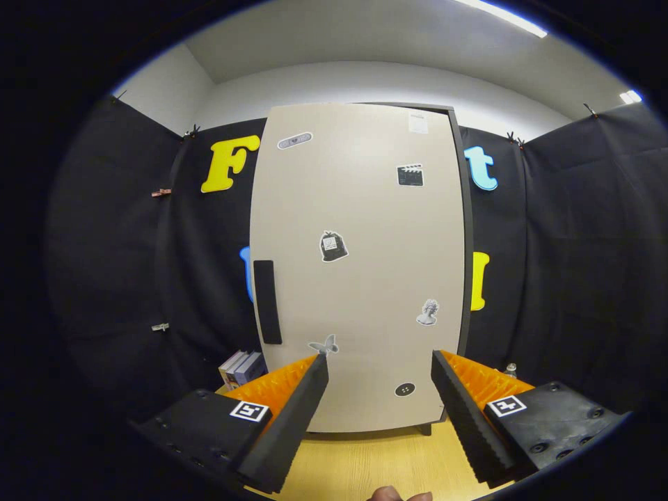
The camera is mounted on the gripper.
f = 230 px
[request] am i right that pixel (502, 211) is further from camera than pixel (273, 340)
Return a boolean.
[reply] True
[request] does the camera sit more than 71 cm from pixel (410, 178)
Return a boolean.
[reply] False
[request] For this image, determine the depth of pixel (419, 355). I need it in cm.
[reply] 32.2
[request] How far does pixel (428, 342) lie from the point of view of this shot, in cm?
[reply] 32.3
